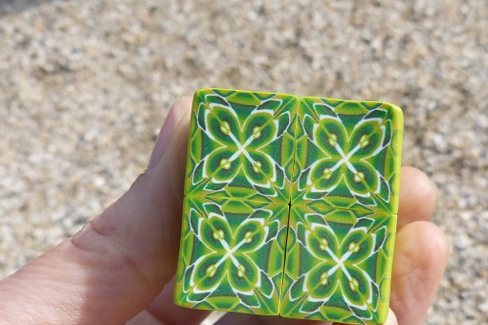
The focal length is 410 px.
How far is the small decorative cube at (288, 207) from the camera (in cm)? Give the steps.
Edge pixels: (308, 97), (286, 318)
Real size ≈ 5.6 cm
Apparent size = √((308 - 286)² + (318 - 97)²) = 222 px
Depth = focal length · real size / apparent size = 410 · 5.6 / 222 = 10.3 cm
